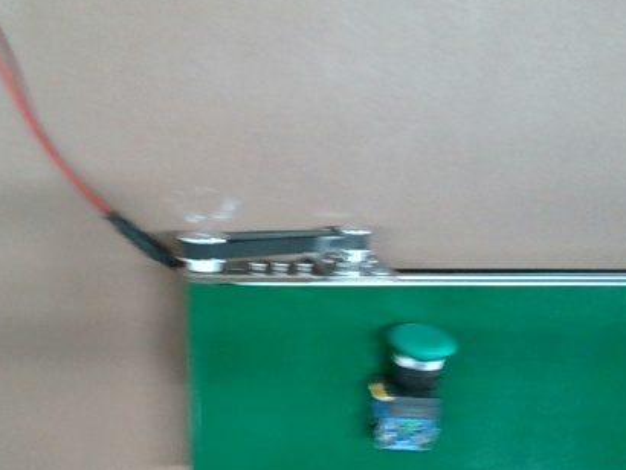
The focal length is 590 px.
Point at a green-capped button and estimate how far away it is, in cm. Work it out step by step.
Position in the image: (420, 342)
Edge pixels: (388, 342), (455, 342)
Size in pixels = 455 - 388 = 67 px
Physical size ≈ 4.5 cm
Depth = focal length * physical size / size in pixels = 590 * 4.5 / 67 = 39.6 cm
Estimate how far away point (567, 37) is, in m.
0.406
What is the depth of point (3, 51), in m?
0.376
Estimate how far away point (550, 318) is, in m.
0.390
